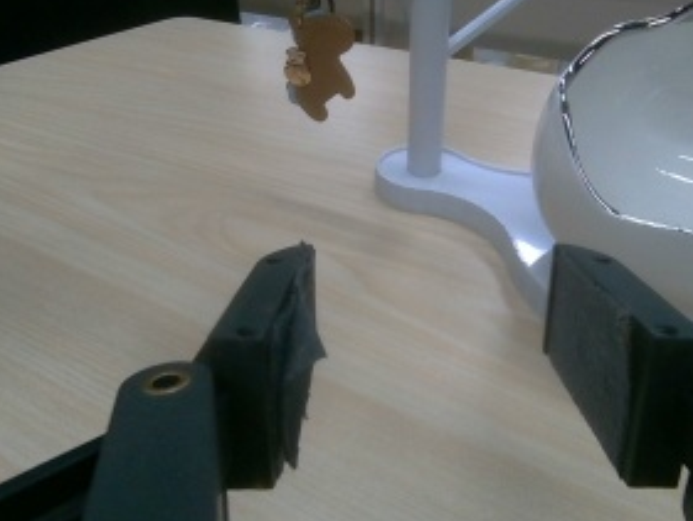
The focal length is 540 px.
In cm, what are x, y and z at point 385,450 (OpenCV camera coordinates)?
(1.4, 6.6, 18.6)

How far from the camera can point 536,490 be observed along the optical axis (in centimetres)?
17.1

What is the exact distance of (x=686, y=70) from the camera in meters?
0.219

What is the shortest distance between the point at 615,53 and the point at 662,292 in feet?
0.351

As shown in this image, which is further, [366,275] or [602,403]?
[366,275]

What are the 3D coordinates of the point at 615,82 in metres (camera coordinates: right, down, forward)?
(0.116, -0.077, 0.222)

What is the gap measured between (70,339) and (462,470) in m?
0.169

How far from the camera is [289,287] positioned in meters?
0.089

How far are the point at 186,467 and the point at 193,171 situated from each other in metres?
0.316

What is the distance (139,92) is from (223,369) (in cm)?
45.0

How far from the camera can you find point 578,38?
1.500 meters

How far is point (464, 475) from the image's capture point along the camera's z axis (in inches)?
6.98

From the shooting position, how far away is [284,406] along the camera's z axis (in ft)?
0.268

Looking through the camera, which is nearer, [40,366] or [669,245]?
[669,245]

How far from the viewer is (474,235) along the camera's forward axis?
28.4 cm

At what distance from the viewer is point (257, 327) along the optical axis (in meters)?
0.076

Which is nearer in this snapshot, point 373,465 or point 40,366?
point 373,465

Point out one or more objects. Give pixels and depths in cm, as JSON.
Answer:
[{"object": "bear-shaped charm", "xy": [316, 65], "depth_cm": 26.4}]
